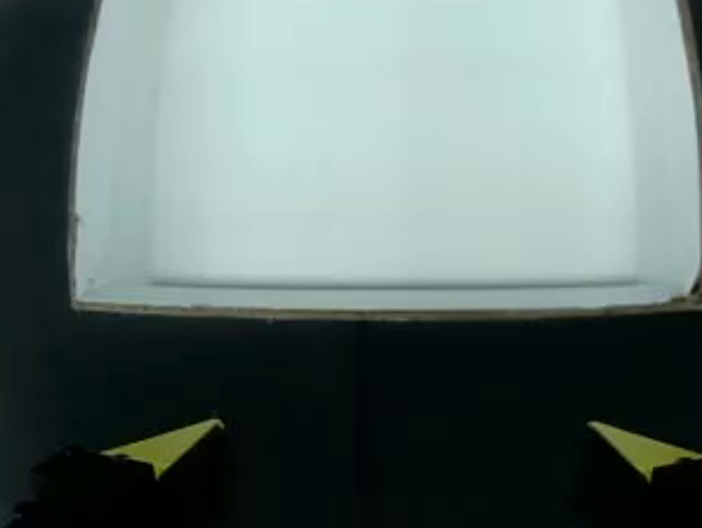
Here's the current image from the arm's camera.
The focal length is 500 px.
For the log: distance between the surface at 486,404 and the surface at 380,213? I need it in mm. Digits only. 159
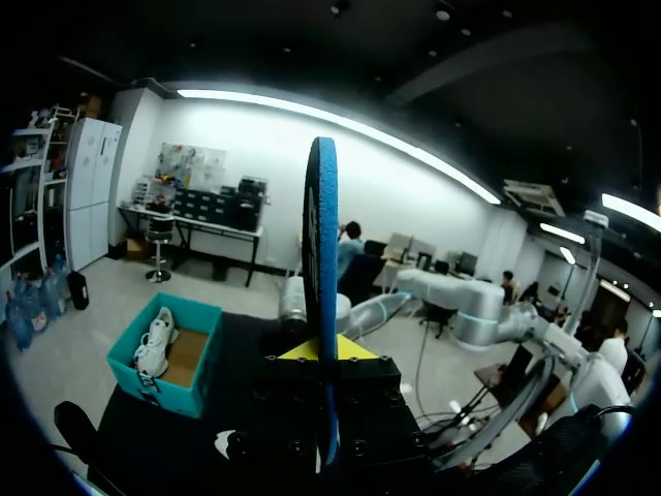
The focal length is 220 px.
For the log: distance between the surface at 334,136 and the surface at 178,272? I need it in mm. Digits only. 2940
